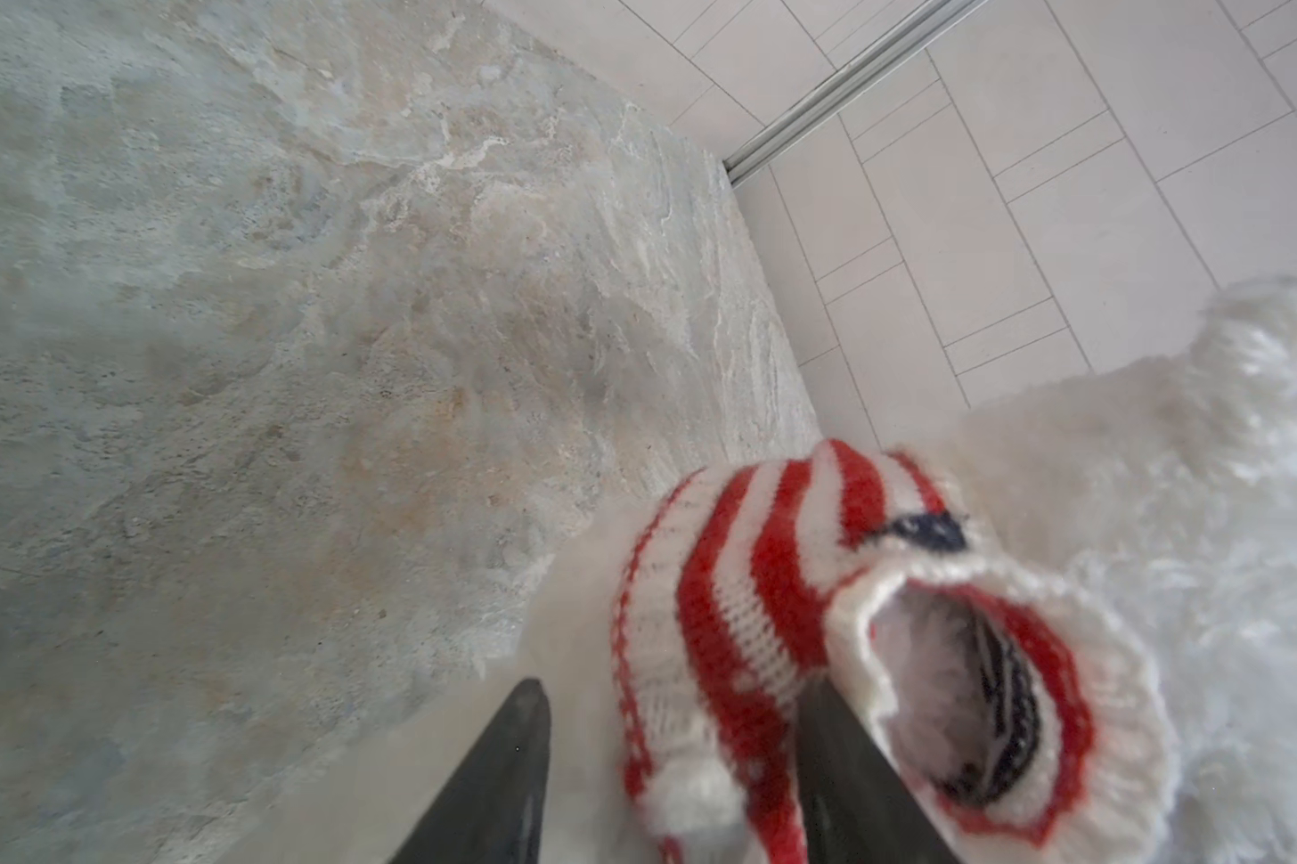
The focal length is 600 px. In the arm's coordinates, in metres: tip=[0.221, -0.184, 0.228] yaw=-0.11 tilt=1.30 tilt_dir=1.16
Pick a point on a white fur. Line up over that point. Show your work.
White fur: at (1267, 489)
Going straight down, the gripper lands at: (664, 712)
Gap right in the picture ~ 0.054 m
Gap up in the picture ~ 0.027 m
Picture right, in the arm's axes = (cos(yaw), sin(yaw)) = (cos(-0.11), sin(-0.11)) = (0.994, -0.110)
Picture up, in the arm's axes = (-sin(yaw), cos(yaw)) = (0.110, 0.994)
Move = gap right * picture right + gap up * picture up = 0.054 * (0.994, -0.110) + 0.027 * (0.110, 0.994) = (0.057, 0.021) m
New position = tip + move = (0.221, -0.184) + (0.057, 0.021) = (0.278, -0.163) m
Distance to move = sqrt(0.057**2 + 0.021**2) = 0.061 m
Already lined up (within 0.02 m)? 0.061 >= 0.02, so no
